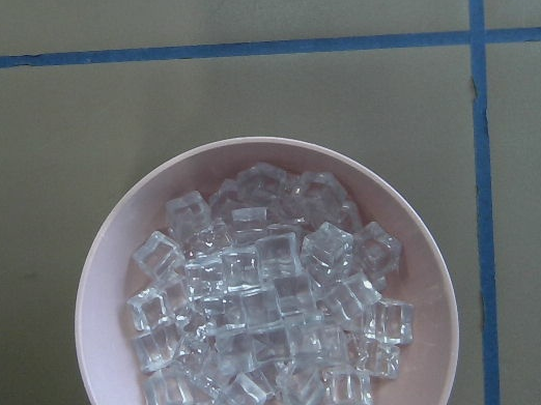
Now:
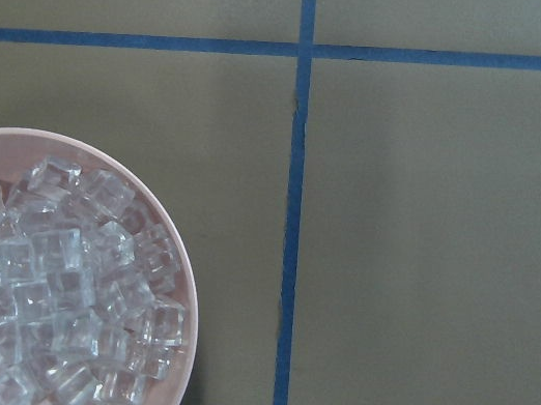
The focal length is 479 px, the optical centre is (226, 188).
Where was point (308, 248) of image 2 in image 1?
[504, 235]
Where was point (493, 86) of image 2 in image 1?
out of view
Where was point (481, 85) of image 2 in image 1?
out of view
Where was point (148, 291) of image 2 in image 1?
[371, 290]
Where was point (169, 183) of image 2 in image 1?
hidden
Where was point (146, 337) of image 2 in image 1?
[370, 336]
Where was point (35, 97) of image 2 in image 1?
[208, 111]
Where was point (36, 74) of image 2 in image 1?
[206, 87]
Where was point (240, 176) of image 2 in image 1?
[425, 169]
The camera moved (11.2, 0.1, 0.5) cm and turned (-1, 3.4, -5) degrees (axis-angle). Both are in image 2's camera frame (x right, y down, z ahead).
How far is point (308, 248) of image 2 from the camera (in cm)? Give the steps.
Match in image 1: (504, 235)
Lens distortion: small
Corrected for the turn = (504, 235) rotated by (1, -3.4, 5) degrees = (462, 247)
Parallax in x = 462 − 308 = 154 px
Pixels from centre = 462 − 226 = 236 px
Depth = (focal length × move right − pixels from centre × move ahead) / parallax = (479 × 11.2 − 236 × 0.5) / 154 = (5364.8 − 118) / 154 = 5246.8 / 154 = 34.1 cm
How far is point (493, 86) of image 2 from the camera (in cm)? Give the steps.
Match in image 1: out of view, so can't triangulate
Estimated depth ≈ 33.9 cm
